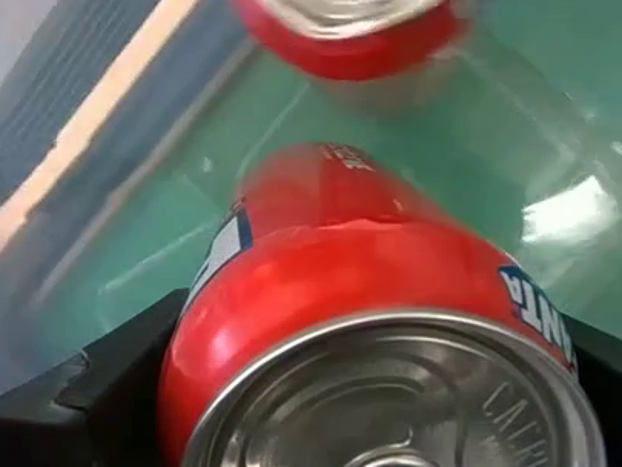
Could you figure out which of the red can located at (372, 346) and pixel (545, 209) is farther away?
Pixel (545, 209)
How far does pixel (578, 446) lie from the point of view of this shot? (Unit: cm) Round it.
~7 cm
Depth of pixel (221, 182) minus depth of pixel (518, 298)? (Unit: cm) Round it.
~17 cm
Has pixel (189, 148) got more than 13 cm of space between it and the camera?
Yes
How far does pixel (602, 206) lie from the point of view of this shot? (Unit: cm) Round it.
~21 cm
Tell me the distance from the viewpoint to pixel (452, 352). (Unit: cm) Round it.
~6 cm
I need the actual distance from pixel (518, 298) to the red can located at (372, 346), not the on-screen one. (Unit: cm) Round it.
~2 cm
Pixel (545, 209) to pixel (578, 446), how far? (Unit: cm) Round it.
~16 cm
